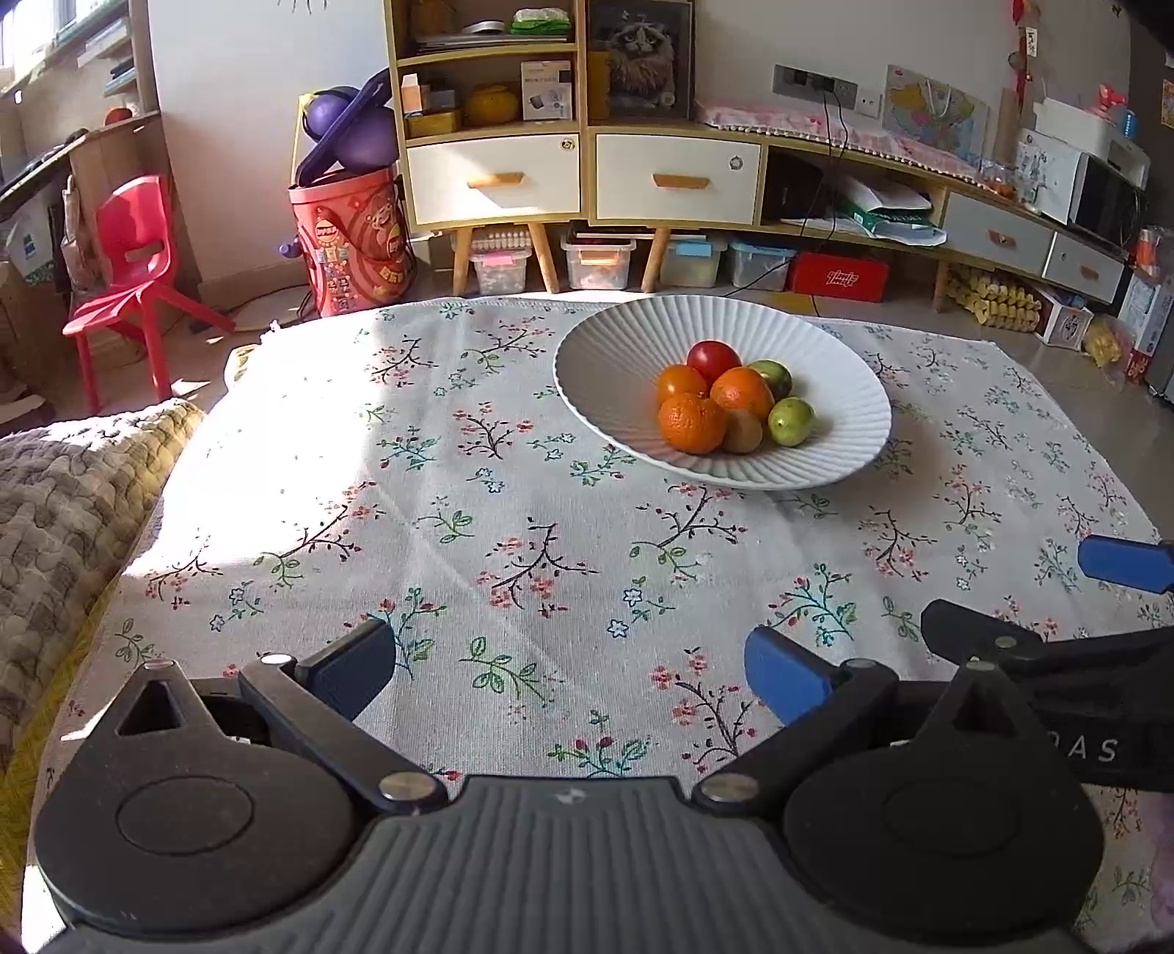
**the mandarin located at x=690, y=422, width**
roughly 3.6 cm

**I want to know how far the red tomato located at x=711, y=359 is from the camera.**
roughly 32.6 cm

